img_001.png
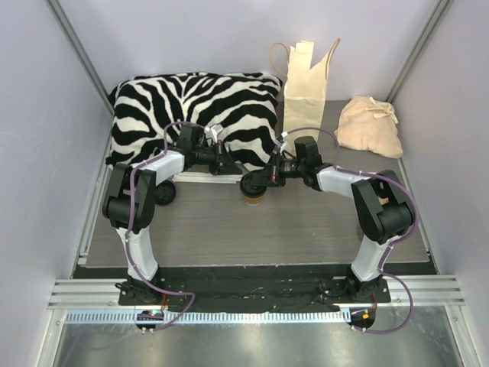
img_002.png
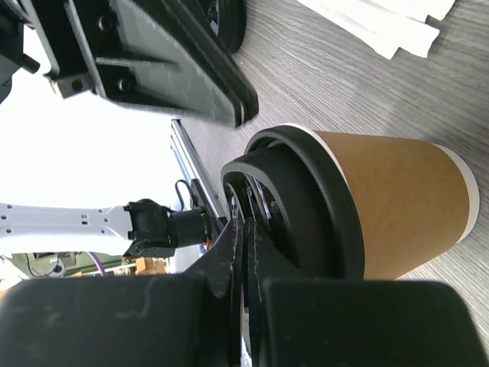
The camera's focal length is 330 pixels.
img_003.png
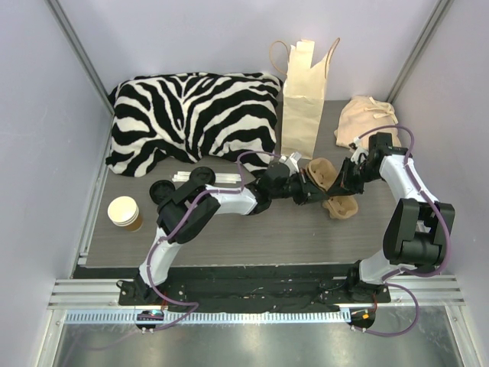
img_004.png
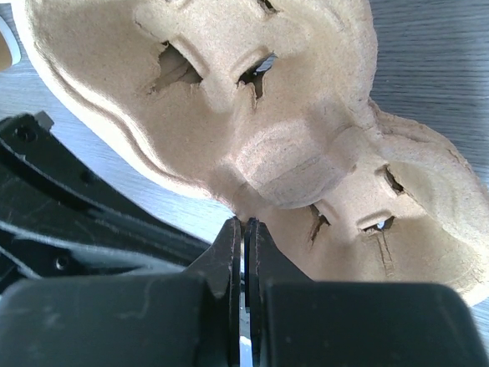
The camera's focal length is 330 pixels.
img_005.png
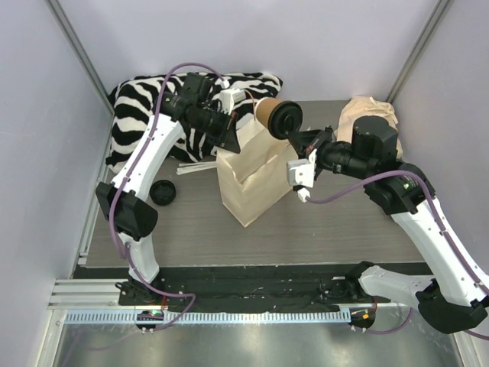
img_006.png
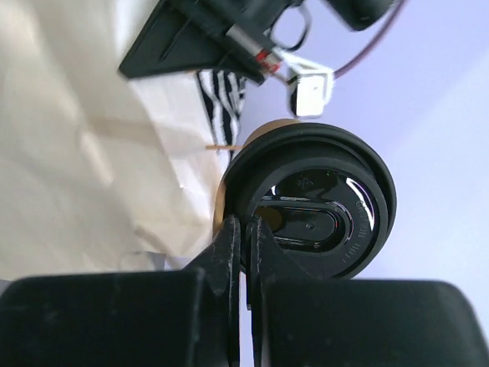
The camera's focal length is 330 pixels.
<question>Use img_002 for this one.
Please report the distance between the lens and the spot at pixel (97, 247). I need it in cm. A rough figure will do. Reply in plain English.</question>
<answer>It's roughly 48 centimeters from the lens.</answer>
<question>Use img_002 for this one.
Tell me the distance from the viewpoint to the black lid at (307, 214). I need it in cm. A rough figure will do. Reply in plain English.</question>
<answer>Looks like 12 centimeters.</answer>
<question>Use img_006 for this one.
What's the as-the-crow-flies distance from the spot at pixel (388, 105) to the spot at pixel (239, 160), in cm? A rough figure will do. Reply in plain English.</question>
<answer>Straight line: 59 centimeters.</answer>
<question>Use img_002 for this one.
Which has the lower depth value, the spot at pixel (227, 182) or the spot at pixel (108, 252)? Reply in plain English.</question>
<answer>It looks like the spot at pixel (227, 182) is nearer.</answer>
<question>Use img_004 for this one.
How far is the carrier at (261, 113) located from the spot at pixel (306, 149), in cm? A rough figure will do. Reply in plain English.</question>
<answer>Estimated: 2 centimeters.</answer>
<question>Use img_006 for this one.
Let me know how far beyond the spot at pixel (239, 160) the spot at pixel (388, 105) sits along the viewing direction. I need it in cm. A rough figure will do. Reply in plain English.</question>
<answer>Around 49 centimeters, I think.</answer>
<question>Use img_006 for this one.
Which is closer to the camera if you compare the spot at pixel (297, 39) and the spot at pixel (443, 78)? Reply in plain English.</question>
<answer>The spot at pixel (443, 78) is closest.</answer>
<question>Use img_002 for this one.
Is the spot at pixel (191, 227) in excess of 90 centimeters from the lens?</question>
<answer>No.</answer>
